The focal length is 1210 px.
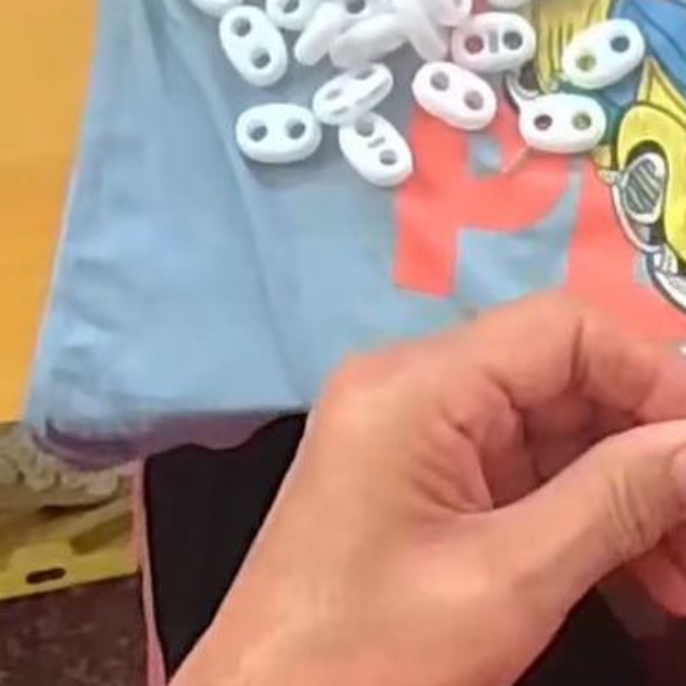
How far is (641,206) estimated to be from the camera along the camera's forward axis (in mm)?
312

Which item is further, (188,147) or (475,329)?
(188,147)

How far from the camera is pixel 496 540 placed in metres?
0.227

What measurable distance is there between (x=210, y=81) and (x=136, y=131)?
0.99 inches

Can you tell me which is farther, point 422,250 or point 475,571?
point 422,250

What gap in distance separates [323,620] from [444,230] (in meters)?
0.123

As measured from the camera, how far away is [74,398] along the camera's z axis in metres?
0.337

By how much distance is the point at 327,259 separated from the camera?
0.326 metres

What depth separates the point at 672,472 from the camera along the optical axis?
240 millimetres

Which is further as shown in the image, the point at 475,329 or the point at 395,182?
the point at 395,182

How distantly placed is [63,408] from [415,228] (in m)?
0.106

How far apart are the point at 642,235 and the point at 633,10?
0.202 feet

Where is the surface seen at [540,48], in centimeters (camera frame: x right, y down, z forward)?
(5.3, -7.9, 31.8)

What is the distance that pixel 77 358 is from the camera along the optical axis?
13.12 inches

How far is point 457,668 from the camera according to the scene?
0.730ft

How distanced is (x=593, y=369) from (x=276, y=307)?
0.363 ft

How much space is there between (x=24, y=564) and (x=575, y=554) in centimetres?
47.1

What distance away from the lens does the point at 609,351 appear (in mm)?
240

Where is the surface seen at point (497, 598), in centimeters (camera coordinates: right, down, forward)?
(2.9, 4.7, 22.2)

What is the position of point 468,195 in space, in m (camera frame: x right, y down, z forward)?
(0.033, -0.039, 0.318)

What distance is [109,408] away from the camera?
1.107 ft
